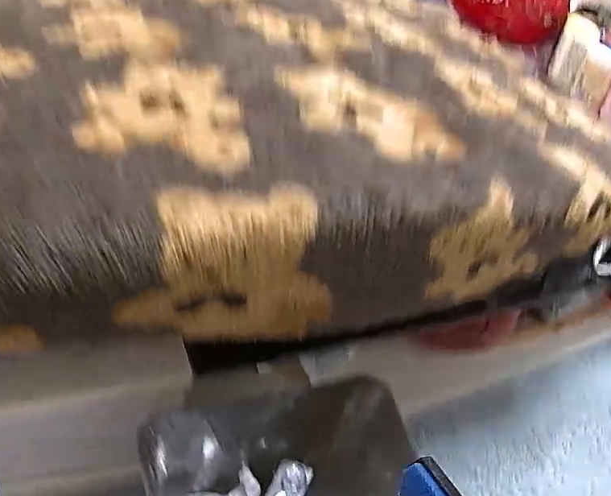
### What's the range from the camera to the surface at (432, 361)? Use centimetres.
About 61.8 centimetres.

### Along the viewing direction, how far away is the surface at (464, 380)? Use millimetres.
About 654 millimetres.

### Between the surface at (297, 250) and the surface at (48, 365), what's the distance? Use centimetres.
About 20.5 centimetres.

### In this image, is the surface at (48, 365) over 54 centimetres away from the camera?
Nope.

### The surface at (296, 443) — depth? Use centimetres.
About 41.4 centimetres.

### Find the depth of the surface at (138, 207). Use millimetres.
About 214 millimetres.

